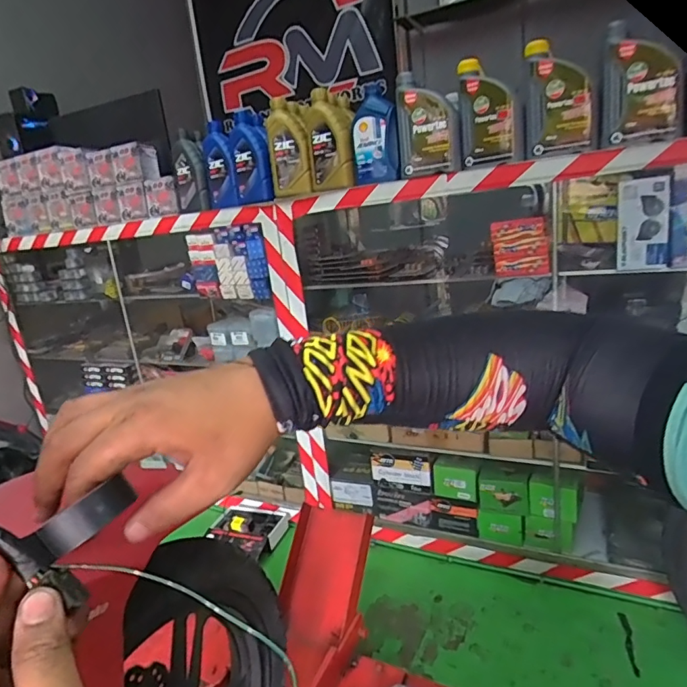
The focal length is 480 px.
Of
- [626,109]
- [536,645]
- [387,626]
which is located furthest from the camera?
[387,626]

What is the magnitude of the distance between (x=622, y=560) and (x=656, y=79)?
1083mm

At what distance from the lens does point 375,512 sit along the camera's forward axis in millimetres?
1449

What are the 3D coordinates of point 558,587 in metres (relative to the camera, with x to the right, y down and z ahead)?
(0.546, 0.622, 1.229)

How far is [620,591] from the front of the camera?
118.5 centimetres

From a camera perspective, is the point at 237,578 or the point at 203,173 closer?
the point at 237,578

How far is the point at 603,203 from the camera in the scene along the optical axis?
2.02 meters

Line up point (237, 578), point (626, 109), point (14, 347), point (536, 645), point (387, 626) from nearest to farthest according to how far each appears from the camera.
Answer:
point (237, 578) < point (626, 109) < point (536, 645) < point (387, 626) < point (14, 347)

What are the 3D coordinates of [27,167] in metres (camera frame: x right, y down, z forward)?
(-1.171, -0.652, 1.789)

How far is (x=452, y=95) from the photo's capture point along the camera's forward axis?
113.8cm

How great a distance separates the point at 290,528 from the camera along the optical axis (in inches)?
62.80

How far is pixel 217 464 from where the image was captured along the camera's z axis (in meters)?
0.29

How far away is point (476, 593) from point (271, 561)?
1.934ft

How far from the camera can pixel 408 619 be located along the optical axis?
4.015 ft

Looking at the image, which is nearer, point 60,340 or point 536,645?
point 536,645

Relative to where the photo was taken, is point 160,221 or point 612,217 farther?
point 612,217

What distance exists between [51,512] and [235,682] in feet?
1.82

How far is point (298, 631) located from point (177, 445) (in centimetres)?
88.1

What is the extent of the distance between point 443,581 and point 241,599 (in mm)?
834

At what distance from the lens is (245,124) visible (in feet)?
4.36

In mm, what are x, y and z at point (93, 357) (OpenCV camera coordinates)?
(-1003, 57, 1934)

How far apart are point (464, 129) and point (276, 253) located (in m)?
0.58

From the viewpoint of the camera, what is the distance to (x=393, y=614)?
48.46 inches
